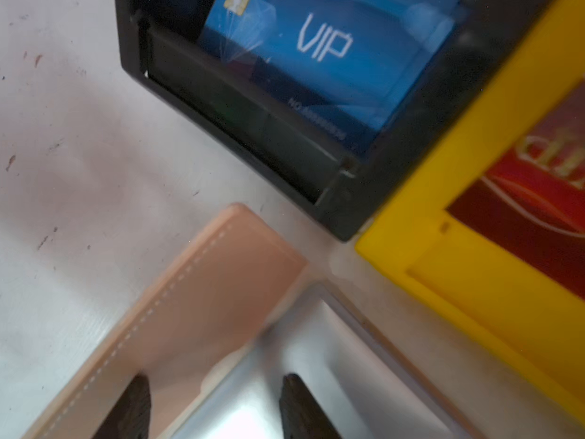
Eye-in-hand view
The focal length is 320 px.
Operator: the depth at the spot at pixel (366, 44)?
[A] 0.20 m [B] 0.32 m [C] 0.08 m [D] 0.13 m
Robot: [D]
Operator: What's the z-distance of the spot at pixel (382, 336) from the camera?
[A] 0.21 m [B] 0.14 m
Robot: [B]
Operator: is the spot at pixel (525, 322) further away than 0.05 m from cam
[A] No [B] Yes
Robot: [B]
